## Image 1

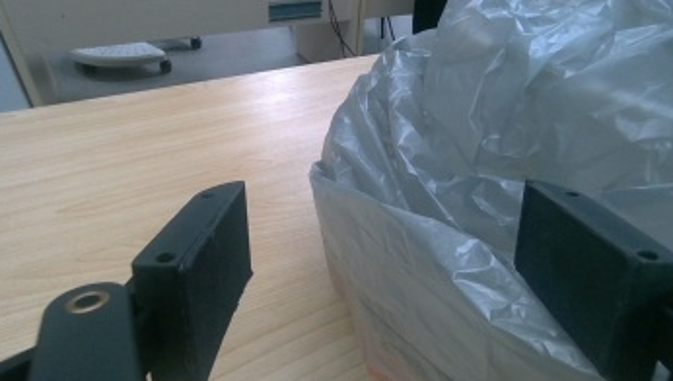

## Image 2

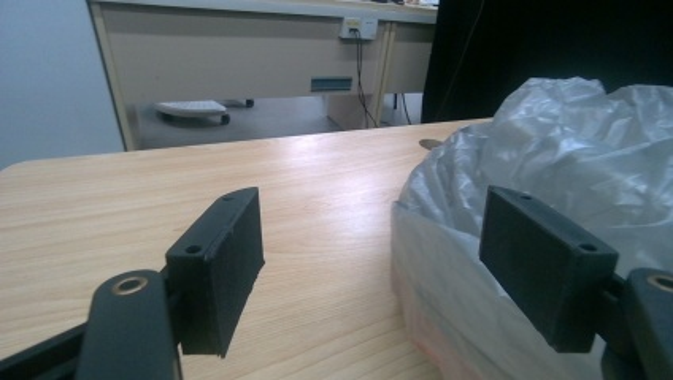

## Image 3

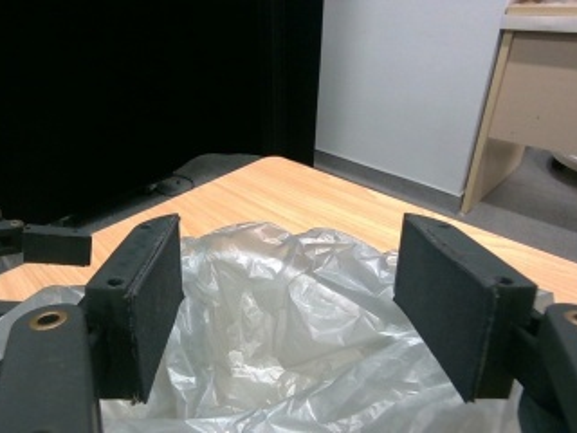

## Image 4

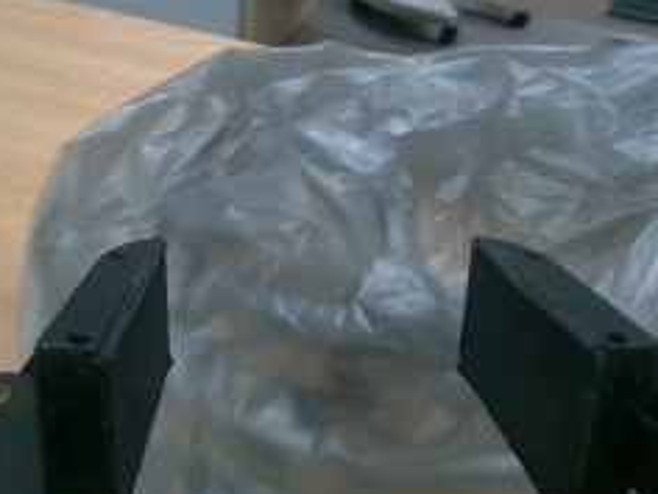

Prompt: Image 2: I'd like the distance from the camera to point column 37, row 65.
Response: The camera is 108.1 centimeters from point column 37, row 65.

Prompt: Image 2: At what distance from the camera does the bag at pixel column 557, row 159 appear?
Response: Depth: 14.6 centimeters.

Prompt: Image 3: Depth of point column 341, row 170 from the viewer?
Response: Looks like 182.8 centimeters.

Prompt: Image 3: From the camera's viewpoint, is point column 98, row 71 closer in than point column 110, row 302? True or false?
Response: false

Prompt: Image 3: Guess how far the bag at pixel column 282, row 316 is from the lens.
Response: 16.9 centimeters from the camera.

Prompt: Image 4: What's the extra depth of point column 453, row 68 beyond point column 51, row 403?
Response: Around 15.5 centimeters deeper.

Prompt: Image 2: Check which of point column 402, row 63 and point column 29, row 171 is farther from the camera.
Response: Probably point column 402, row 63.

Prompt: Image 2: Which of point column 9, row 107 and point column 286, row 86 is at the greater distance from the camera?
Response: It's point column 286, row 86.

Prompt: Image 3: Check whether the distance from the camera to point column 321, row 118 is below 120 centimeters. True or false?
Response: false

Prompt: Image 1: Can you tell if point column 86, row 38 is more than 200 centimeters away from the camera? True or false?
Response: false

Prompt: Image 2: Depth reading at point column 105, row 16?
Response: 112.2 centimeters from the camera.

